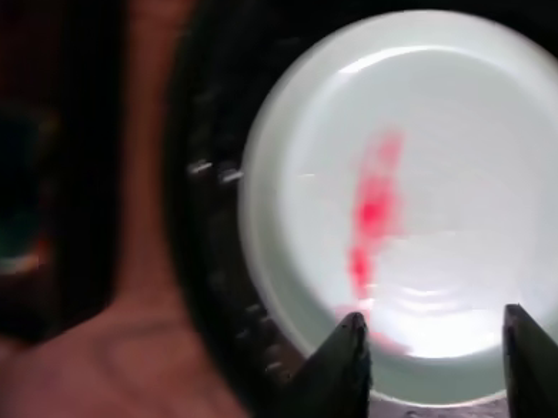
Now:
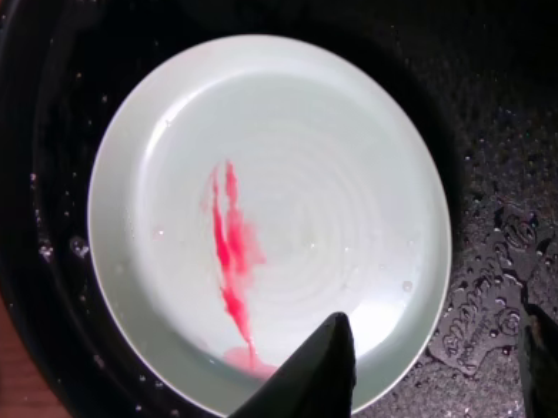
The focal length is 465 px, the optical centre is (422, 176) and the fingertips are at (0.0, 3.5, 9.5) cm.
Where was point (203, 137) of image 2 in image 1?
[377, 99]
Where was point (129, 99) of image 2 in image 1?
[322, 46]
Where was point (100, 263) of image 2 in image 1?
[247, 190]
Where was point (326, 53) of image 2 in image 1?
[538, 54]
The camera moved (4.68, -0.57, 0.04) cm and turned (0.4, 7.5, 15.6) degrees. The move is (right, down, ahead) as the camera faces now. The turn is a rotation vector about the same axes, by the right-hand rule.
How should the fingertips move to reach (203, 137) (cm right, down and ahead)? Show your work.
Match in image 1: (377, 99)
Lens distortion: small
Corrected for the turn = (377, 99) rotated by (-0.4, -7.5, -15.6) degrees = (296, 124)
Disparity in x = 296 − 203 = 93 px
Pixels from centre = 296 − 422 = -126 px
Depth = (focal length × move right − pixels from centre × move ahead) ÷ disparity = (465 × 4.68 − (-126) × 0.04) ÷ 93 = (2176.2 − (-5.04)) ÷ 93 = 2181.24 ÷ 93 = 23.5 cm
Right of the camera = (x − centre x) × depth ÷ focal length = (203 − 422) × 23.5 ÷ 465 = -11.1 cm
Down from the camera = (y − centre y) × depth ÷ focal length = (137 − 176) × 23.5 ÷ 465 = -2.0 cm
From the fingertips = (right, down, depth) − fingertips = (-11.1, -2.0, 23.5) − (0.0, 3.5, 9.5) = (-11.1, -5.5, 14.0) cm
Is that point where the fingertips would close? no
